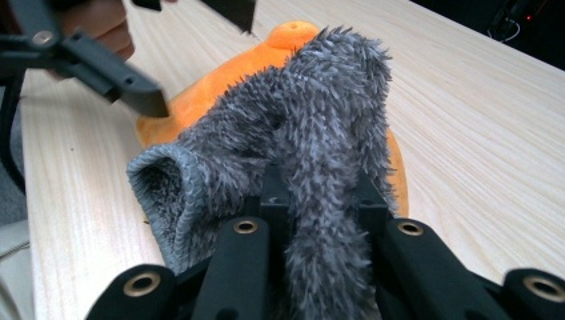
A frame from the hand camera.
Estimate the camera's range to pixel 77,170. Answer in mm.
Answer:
218 mm
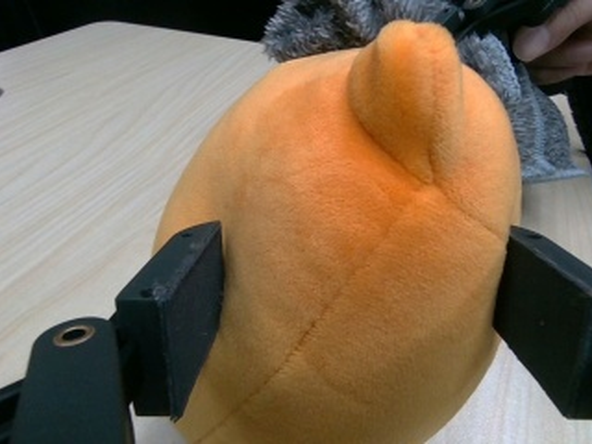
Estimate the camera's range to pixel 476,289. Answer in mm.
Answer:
80 mm
